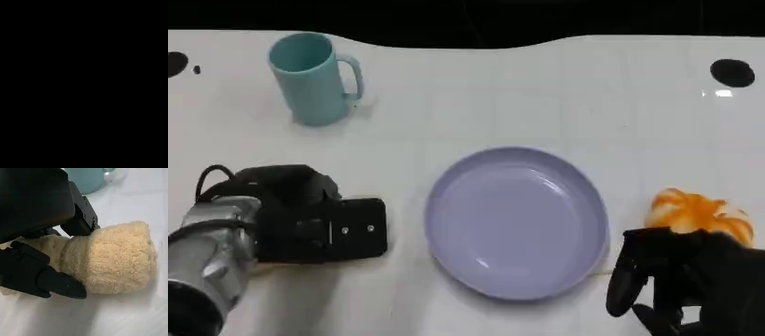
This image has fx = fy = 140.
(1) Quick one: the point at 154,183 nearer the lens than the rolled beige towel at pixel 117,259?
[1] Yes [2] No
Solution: [2]
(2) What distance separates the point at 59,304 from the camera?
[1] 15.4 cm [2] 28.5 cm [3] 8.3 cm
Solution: [1]
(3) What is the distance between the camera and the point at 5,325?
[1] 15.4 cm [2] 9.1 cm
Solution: [1]
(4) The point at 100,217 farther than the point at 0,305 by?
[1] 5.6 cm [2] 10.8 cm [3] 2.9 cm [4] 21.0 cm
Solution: [1]
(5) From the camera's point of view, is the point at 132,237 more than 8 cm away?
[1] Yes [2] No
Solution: [1]
